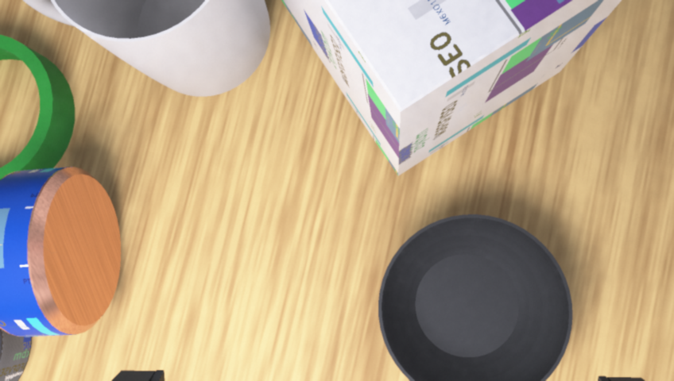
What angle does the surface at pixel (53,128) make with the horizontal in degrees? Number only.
90
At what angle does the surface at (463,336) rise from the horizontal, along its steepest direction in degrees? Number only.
0
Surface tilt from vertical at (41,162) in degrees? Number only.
0
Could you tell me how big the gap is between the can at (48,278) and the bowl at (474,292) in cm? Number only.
14.6
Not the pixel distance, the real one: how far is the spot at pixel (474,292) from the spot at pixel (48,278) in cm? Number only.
21.1
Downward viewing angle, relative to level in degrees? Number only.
81
